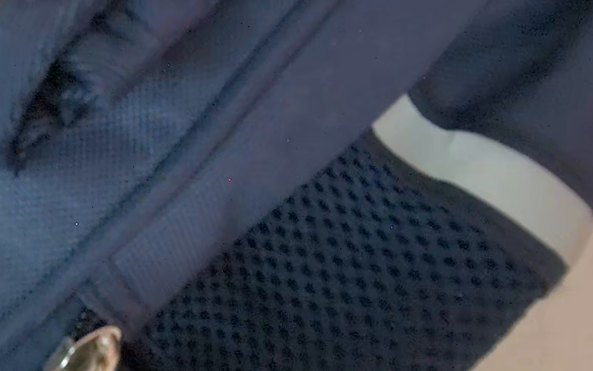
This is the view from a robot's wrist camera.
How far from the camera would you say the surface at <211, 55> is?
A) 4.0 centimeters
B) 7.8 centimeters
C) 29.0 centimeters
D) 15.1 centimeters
B)
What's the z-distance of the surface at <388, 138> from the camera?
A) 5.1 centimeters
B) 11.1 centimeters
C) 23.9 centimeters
B)
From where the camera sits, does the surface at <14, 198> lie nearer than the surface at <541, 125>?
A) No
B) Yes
B)
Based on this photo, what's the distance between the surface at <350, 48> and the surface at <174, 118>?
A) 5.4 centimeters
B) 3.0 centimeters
B)
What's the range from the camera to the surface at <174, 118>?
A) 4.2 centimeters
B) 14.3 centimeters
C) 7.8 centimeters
C)
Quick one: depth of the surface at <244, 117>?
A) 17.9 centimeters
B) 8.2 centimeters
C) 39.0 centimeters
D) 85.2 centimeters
B)
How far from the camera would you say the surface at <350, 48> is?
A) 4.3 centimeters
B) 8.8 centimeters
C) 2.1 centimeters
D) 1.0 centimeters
B)
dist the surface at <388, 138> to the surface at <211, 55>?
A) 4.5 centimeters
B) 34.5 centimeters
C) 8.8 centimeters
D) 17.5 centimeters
A)
